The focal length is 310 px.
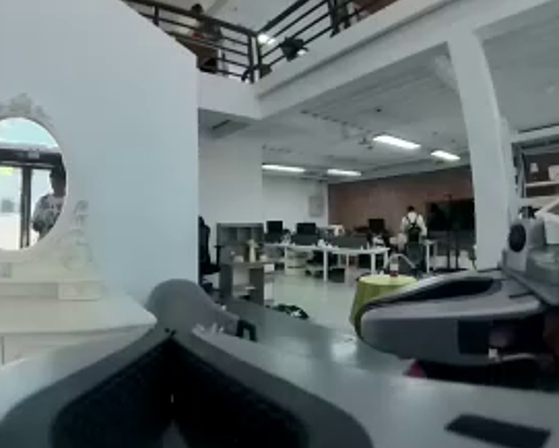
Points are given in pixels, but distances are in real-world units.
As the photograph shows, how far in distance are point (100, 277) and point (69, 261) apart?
15.9 centimetres

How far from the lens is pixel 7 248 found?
0.920m

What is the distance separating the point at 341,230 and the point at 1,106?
6238mm

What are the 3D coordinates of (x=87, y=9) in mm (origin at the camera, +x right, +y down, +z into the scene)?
(-869, -1059, 1098)

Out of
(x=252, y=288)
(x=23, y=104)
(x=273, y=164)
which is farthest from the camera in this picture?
(x=273, y=164)

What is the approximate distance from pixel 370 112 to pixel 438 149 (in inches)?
91.59

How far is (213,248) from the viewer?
441.3 cm

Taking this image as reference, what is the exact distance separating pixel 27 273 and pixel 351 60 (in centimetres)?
300.9

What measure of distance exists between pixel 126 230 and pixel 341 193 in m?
5.906

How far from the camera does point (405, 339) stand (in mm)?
179

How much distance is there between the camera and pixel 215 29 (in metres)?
3.516

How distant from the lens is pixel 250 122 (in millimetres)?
4048

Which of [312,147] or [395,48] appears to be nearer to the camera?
[395,48]

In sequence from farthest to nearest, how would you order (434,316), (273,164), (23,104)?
(273,164), (23,104), (434,316)

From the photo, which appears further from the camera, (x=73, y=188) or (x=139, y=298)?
(x=139, y=298)

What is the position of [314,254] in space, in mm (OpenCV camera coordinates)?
(710, 622, 6588)

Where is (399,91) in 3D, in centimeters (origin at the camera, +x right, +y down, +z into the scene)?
(147.9, -149.0, 362.0)

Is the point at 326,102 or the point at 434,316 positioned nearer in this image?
the point at 434,316

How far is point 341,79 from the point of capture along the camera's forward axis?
9.543 ft

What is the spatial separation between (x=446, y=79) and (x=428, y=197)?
3936 millimetres

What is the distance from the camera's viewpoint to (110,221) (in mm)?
1228

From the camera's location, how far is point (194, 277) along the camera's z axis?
1.586 m

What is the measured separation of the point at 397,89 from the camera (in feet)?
11.635
